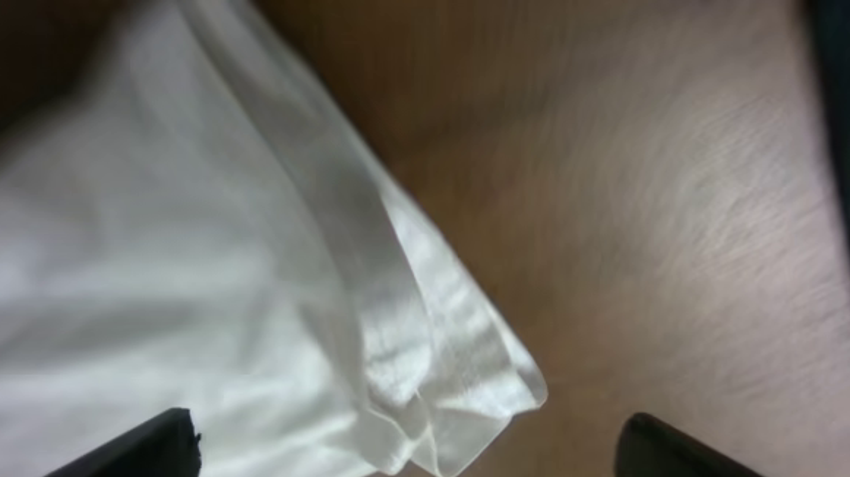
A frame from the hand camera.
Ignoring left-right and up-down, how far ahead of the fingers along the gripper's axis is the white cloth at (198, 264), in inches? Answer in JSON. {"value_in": 2.9}
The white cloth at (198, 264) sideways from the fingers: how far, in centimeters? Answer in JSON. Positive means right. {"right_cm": -7.1}
